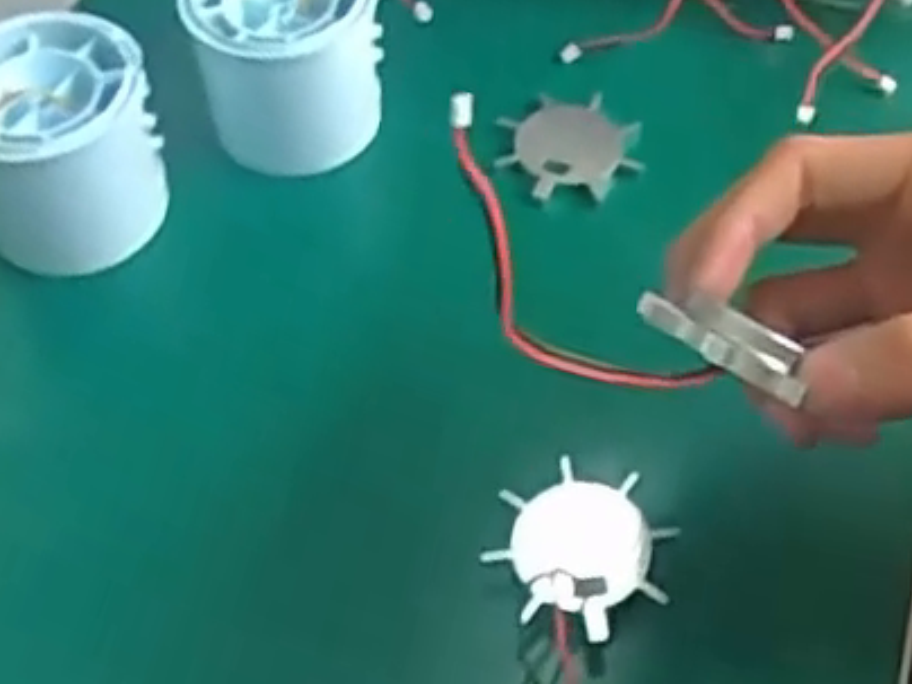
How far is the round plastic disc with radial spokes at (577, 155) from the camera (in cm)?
43.1
